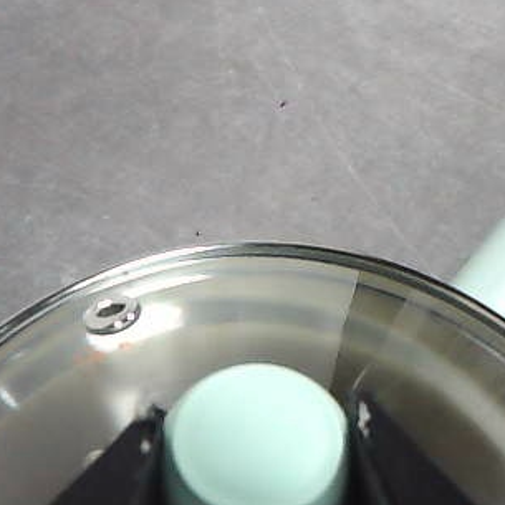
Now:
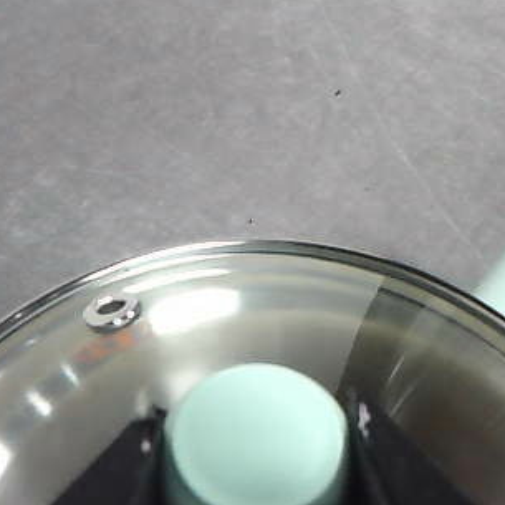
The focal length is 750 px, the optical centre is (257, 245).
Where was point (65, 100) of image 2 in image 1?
[6, 114]
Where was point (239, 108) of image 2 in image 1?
[184, 120]
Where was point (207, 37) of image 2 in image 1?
[151, 49]
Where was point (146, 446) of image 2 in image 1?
on the gripper
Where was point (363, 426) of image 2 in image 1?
on the gripper
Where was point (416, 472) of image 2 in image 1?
on the gripper
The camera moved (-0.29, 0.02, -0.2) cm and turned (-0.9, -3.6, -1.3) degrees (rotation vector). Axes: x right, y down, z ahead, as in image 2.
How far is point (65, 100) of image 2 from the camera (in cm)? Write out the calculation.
Same point in image 1: (6, 114)
Lens distortion: small
Without the rotation = (6, 114) rotated by (0.9, 3.6, 1.3) degrees = (60, 99)
Disparity in x = 60 - 65 = -5 px, too small to triangulate
Depth by eye: about 47.8 cm
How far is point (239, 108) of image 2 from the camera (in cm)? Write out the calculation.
Same point in image 1: (184, 120)
Lens distortion: small
Without the rotation = (184, 120) rotated by (0.9, 3.6, 1.3) degrees = (234, 107)
Disparity in x = 234 - 239 = -5 px, too small to triangulate
Depth by eye: about 46.8 cm
